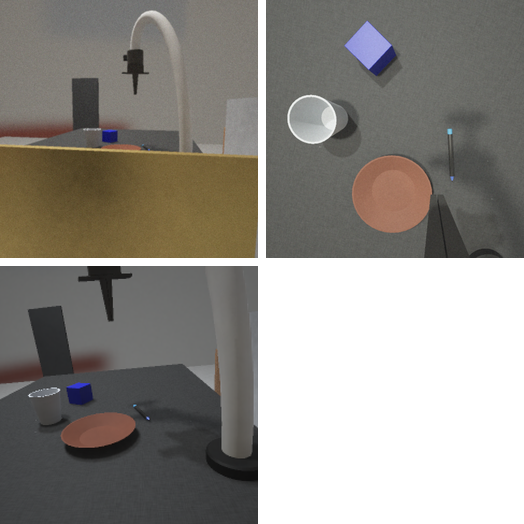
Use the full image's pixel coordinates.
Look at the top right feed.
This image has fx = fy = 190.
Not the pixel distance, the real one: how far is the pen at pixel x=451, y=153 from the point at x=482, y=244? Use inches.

8.5 in

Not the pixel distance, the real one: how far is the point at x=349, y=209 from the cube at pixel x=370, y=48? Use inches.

12.9 in

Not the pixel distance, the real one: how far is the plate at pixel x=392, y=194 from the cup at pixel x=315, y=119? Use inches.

8.4 in

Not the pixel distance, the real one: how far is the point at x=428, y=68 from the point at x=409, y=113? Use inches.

3.8 in

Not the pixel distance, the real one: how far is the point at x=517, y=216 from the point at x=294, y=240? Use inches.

19.0 in

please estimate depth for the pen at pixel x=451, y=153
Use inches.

14.8 in

